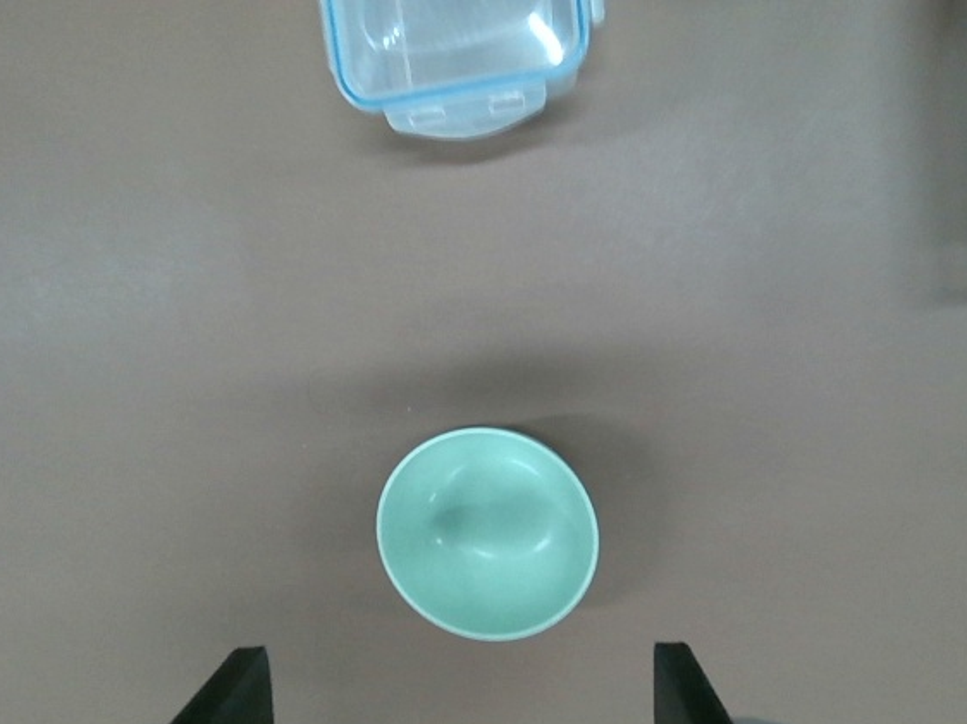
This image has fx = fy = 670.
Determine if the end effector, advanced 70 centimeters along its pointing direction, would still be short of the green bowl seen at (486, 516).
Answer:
No.
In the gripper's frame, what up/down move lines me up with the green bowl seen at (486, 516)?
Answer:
3.9 centimeters down.
